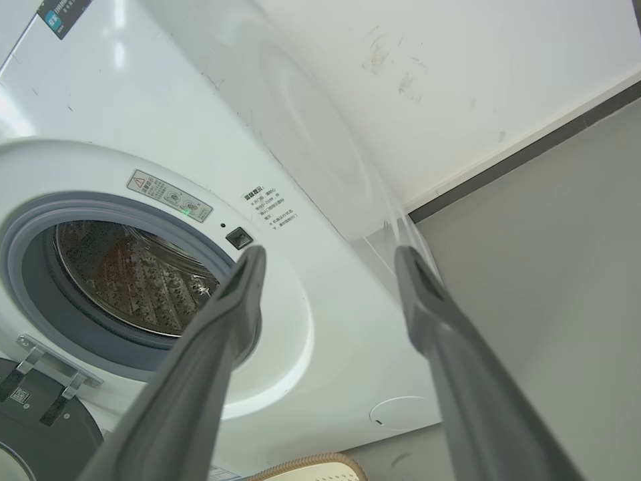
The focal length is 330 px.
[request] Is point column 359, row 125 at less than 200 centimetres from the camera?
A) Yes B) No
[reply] A
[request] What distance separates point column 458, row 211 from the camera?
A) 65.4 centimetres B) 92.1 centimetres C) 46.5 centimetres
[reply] B
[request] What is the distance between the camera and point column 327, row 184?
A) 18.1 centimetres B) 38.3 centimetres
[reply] B
